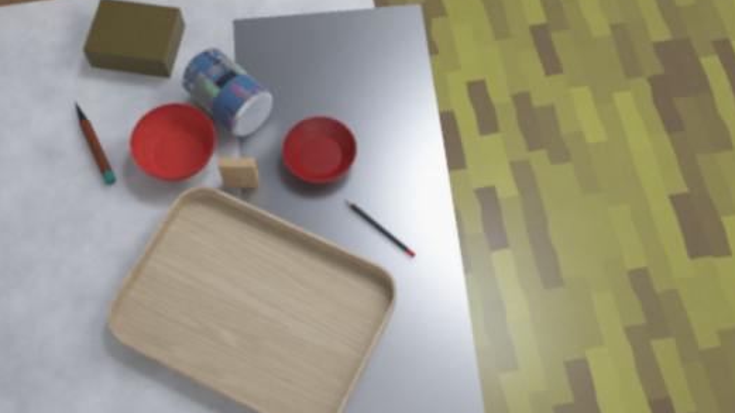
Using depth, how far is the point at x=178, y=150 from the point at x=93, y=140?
0.116 m

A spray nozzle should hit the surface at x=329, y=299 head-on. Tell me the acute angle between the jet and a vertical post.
0 degrees

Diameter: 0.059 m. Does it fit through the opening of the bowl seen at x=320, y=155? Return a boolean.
true

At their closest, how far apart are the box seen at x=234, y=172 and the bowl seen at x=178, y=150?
0.019 m

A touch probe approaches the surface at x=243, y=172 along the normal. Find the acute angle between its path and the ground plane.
2 degrees

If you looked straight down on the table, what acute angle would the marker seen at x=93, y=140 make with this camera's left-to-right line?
62 degrees

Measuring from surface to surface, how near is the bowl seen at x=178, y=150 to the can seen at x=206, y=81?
0.009 m

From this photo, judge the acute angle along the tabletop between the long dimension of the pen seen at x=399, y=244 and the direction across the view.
41 degrees

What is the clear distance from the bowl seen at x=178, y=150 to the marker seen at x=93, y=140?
0.041 m

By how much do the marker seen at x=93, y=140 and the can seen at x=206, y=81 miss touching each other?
0.137 m

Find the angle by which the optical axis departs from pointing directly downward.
24 degrees

